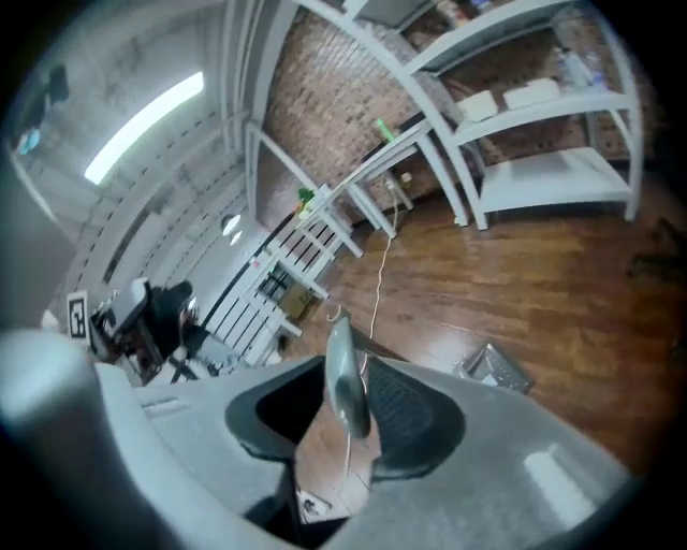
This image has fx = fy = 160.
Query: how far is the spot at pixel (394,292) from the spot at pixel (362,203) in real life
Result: Approx. 1.22 m
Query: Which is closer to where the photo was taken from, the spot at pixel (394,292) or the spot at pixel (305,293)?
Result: The spot at pixel (394,292)
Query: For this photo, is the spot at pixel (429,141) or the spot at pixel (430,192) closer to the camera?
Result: The spot at pixel (429,141)
